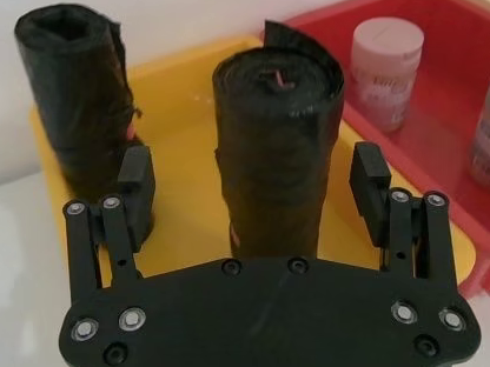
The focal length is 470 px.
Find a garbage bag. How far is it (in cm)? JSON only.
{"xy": [280, 89], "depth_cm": 17.0}
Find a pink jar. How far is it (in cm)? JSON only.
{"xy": [388, 42], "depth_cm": 33.9}
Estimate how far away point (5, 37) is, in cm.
29.1
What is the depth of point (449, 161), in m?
0.358
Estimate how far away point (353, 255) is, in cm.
29.4
